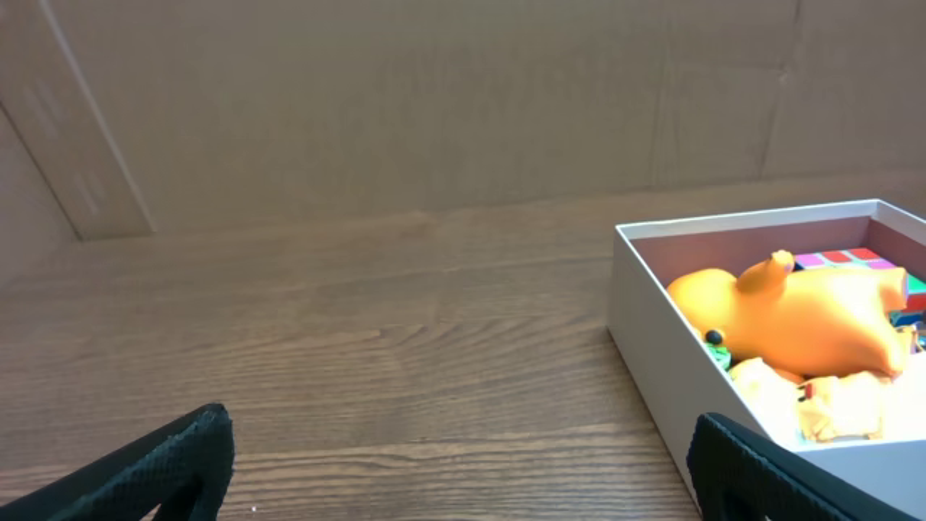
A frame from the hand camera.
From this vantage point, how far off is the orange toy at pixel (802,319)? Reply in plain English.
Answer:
The orange toy at pixel (802,319) is at a depth of 26.5 cm.
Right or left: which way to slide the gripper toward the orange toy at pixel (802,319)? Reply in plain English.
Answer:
Relative to my fingers, the orange toy at pixel (802,319) is on my right.
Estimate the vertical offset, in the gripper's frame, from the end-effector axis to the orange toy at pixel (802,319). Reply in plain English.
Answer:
The gripper's vertical error to the orange toy at pixel (802,319), expressed in its own frame, is 7.3 cm down.
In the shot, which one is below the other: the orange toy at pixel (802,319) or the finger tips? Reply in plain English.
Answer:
The finger tips appear below the orange toy at pixel (802,319) in the shot.
